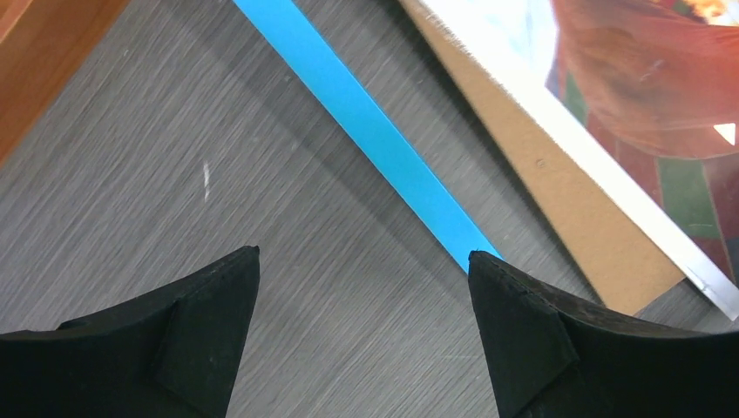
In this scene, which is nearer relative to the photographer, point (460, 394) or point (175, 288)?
point (175, 288)

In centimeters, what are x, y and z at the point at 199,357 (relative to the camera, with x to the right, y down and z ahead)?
(-4.4, 3.8, 9.7)

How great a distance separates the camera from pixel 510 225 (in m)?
0.23

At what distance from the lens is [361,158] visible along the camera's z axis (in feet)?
0.78

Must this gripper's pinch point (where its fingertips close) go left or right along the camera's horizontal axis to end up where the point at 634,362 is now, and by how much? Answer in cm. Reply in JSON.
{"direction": "right", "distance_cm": 4.3}

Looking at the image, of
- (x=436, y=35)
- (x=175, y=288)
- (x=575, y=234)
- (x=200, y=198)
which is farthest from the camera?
(x=200, y=198)

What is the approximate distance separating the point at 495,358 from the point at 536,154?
132 mm

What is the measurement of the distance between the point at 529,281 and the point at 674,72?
19.0 centimetres

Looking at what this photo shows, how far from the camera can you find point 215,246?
0.24 m

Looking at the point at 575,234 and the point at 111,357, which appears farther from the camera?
the point at 575,234

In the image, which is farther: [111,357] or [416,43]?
[416,43]

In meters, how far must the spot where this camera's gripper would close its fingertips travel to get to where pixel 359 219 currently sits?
0.09

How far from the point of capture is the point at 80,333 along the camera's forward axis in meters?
0.07

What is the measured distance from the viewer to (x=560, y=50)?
0.20 metres

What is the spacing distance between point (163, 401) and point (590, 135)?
231mm

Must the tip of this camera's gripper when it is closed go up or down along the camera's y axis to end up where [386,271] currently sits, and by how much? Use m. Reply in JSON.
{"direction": "down", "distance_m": 0.020}

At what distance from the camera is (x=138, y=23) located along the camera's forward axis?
23.4 cm

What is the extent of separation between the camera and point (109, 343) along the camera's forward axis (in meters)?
0.06

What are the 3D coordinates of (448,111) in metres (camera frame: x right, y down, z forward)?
(0.049, -0.062, 0.231)

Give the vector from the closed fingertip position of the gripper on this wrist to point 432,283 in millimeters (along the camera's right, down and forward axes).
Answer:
(43, 28, 91)

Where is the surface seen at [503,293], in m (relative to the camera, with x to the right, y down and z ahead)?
(0.040, 0.024, 0.111)

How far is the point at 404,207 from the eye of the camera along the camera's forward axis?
23.7cm

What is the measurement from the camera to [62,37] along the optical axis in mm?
215

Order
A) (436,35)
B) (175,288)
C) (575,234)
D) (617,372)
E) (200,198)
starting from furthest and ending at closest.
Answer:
(200,198) > (575,234) > (436,35) > (175,288) > (617,372)

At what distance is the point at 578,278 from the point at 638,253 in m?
0.04

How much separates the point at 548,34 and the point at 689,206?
5.26 inches

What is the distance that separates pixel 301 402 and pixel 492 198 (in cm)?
18.4
